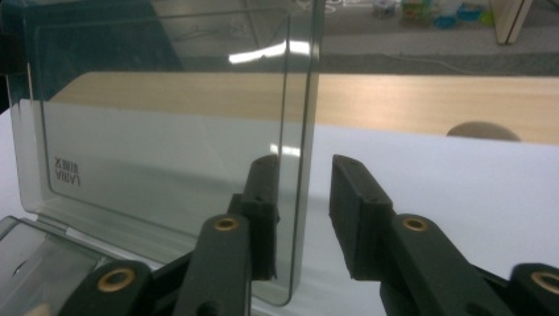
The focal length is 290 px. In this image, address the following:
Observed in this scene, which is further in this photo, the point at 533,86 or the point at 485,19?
the point at 485,19

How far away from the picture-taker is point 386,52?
1405 mm

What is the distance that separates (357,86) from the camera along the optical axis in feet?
0.938

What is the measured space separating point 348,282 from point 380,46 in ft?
4.959

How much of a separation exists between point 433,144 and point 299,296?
0.135 meters

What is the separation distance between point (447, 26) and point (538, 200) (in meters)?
1.605

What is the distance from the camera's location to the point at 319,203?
187 mm

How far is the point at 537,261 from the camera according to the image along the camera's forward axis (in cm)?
14.1

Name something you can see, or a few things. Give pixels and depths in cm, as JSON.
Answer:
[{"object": "white table", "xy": [462, 171], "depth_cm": 18.0}]

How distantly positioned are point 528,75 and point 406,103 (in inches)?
48.97

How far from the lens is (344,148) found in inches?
8.39

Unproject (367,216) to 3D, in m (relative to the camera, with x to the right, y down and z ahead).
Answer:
(0.022, 0.015, 0.073)

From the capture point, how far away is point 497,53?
122.5 centimetres

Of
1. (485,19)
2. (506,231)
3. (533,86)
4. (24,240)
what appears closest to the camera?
(506,231)

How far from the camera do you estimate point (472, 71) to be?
1.194 m

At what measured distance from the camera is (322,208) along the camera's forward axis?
0.604 ft

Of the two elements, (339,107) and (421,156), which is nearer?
(421,156)

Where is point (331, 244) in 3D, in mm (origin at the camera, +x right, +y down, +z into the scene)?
(31, 50, 168)
